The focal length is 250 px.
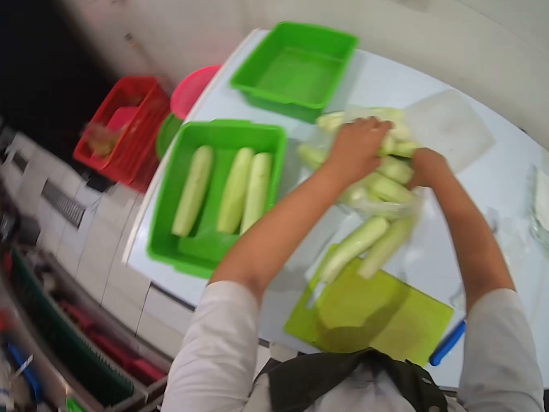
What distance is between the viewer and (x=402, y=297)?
1.434 feet

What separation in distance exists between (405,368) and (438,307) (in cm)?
24.6

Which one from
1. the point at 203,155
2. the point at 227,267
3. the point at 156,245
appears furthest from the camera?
the point at 203,155

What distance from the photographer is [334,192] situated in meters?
0.360

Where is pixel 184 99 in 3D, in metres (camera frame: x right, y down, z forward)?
(-0.379, -0.443, 0.929)

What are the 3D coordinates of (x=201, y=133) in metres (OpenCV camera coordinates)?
(-0.165, -0.162, 0.528)

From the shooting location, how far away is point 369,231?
1.456 ft

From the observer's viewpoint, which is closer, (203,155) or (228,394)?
(228,394)

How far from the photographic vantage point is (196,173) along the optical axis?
525 mm

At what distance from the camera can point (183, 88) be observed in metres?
0.921

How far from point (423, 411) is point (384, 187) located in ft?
1.338

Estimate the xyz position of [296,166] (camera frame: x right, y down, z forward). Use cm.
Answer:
(4.8, -8.7, 55.0)

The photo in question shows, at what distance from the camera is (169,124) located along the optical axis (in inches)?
44.34

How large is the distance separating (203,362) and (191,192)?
380mm

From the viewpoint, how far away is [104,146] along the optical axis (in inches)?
45.70

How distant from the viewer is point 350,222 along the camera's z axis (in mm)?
506

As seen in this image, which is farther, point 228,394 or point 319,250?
point 319,250

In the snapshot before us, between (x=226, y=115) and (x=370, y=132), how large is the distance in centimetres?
42.7

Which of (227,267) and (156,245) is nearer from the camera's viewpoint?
(227,267)

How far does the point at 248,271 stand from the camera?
0.989ft

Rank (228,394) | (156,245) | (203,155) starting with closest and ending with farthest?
1. (228,394)
2. (156,245)
3. (203,155)

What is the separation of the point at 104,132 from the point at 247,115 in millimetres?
1088

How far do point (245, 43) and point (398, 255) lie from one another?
772mm
